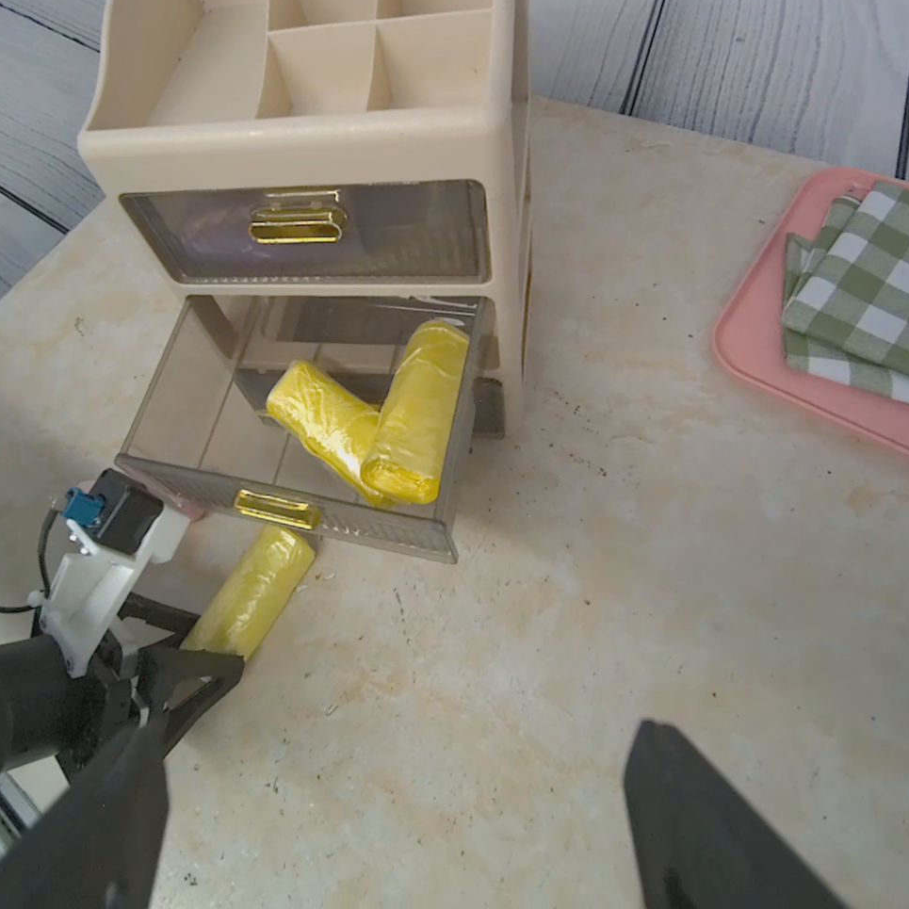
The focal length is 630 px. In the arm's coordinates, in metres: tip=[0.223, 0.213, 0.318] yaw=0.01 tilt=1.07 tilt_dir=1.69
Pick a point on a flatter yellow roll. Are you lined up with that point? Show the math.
Flatter yellow roll: at (404, 463)
Where the gripper would land if lowered vertically: (518, 811)
Offset right in the picture: about -0.037 m
Offset up in the picture: about 0.132 m
Picture right, in the arm's axes = (cos(yaw), sin(yaw)) = (cos(0.01), sin(0.01)) = (1.000, 0.010)
Picture up, in the arm's axes = (-sin(yaw), cos(yaw)) = (-0.010, 1.000)
Move = offset right * picture right + offset up * picture up = -0.037 * (1.000, 0.010) + 0.132 * (-0.010, 1.000) = (-0.038, 0.132) m
Target = tip + move = (0.223, 0.213) + (-0.038, 0.132) = (0.185, 0.345) m
Distance to move = sqrt((-0.038)^2 + 0.132^2) = 0.137 m
Lined up (within 0.02 m)? 0.137 >= 0.02, so no
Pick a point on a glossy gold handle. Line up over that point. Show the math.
Glossy gold handle: at (259, 506)
Where the gripper would land if lowered vertically: (518, 811)
Offset right in the picture: about -0.120 m
Offset up in the picture: about 0.125 m
Picture right, in the arm's axes = (cos(yaw), sin(yaw)) = (cos(0.01), sin(0.01)) = (1.000, 0.010)
Picture up, in the arm's axes = (-sin(yaw), cos(yaw)) = (-0.010, 1.000)
Move = offset right * picture right + offset up * picture up = -0.120 * (1.000, 0.010) + 0.125 * (-0.010, 1.000) = (-0.121, 0.124) m
Target = tip + move = (0.223, 0.213) + (-0.121, 0.124) = (0.102, 0.337) m
Distance to move = sqrt((-0.121)^2 + 0.124^2) = 0.173 m
Lined up before the move (within 0.02 m)? 0.173 >= 0.02, so no
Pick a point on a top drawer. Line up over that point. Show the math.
Top drawer: at (372, 232)
Where the gripper would land if lowered vertically: (518, 811)
Offset right in the picture: about -0.042 m
Offset up in the picture: about 0.225 m
Picture right, in the arm's axes = (cos(yaw), sin(yaw)) = (cos(0.01), sin(0.01)) = (1.000, 0.010)
Picture up, in the arm's axes = (-sin(yaw), cos(yaw)) = (-0.010, 1.000)
Move = offset right * picture right + offset up * picture up = -0.042 * (1.000, 0.010) + 0.225 * (-0.010, 1.000) = (-0.044, 0.225) m
Target = tip + move = (0.223, 0.213) + (-0.044, 0.225) = (0.179, 0.438) m
Distance to move = sqrt((-0.044)^2 + 0.225^2) = 0.229 m
Lined up before the move (within 0.02 m)? 0.229 >= 0.02, so no
